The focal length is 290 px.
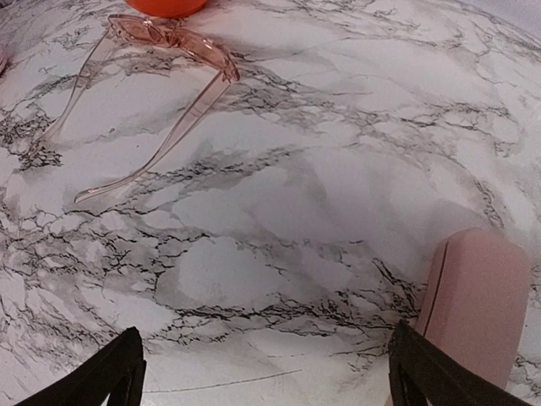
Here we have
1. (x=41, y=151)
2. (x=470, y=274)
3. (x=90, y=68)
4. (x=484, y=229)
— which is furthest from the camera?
(x=90, y=68)

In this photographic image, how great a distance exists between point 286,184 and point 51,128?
0.229m

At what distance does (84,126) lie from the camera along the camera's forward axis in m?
0.219

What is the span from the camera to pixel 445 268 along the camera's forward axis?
0.148 meters

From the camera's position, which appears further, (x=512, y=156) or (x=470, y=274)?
(x=512, y=156)

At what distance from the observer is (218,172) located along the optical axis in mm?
194

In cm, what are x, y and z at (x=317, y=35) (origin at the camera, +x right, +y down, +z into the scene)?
(4.8, -14.9, 23.1)

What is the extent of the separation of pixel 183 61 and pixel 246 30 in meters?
0.064

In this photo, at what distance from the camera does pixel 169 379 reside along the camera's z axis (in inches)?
6.05

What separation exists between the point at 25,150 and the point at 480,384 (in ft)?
1.147

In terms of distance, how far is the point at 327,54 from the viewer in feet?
0.728

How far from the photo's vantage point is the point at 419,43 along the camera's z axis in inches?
8.81

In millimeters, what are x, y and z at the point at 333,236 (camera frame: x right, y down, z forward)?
(43, 22, 175)

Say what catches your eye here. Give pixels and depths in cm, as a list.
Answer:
- sunglasses (199,50): 23.2 cm

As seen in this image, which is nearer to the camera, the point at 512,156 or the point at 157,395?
the point at 157,395

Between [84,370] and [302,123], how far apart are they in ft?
0.625

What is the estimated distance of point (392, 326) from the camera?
15.5cm

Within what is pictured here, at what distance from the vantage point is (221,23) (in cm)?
24.4
